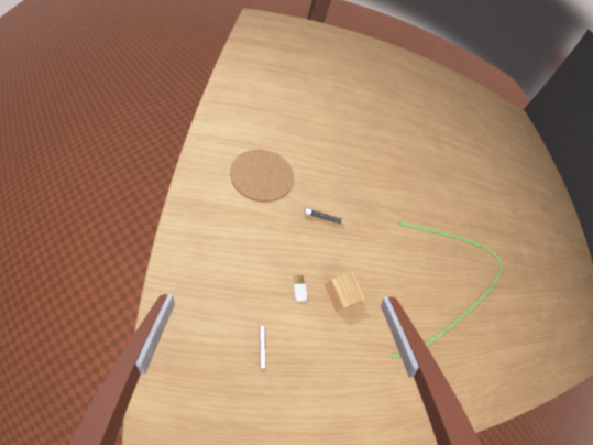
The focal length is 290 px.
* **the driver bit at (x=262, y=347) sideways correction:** 2.0 centimeters to the left
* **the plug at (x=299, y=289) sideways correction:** 2.6 centimeters to the right
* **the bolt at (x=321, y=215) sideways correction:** 6.1 centimeters to the right
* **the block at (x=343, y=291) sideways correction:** 8.1 centimeters to the right
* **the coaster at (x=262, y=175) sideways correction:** 2.6 centimeters to the left
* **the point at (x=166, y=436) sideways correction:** 12.8 centimeters to the left
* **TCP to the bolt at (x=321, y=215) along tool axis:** 29.2 centimeters
